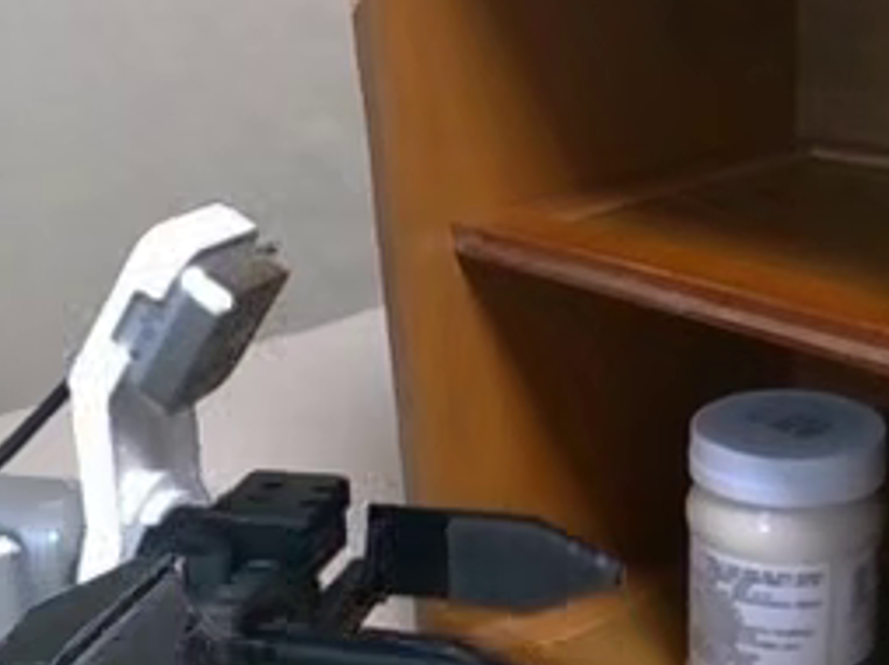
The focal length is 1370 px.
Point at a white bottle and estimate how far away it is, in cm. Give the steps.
Pixel: (785, 509)
Edges: (692, 562), (877, 570)
Size in the image = sqrt((877 - 692)^2 + (570 - 562)^2) = 185 px
Actual size: about 5.4 cm
Depth = focal length * actual size / size in the image = 1370 * 5.4 / 185 = 40.0 cm
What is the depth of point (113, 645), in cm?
9.2
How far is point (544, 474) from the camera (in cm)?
49.3
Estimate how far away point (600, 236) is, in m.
0.414
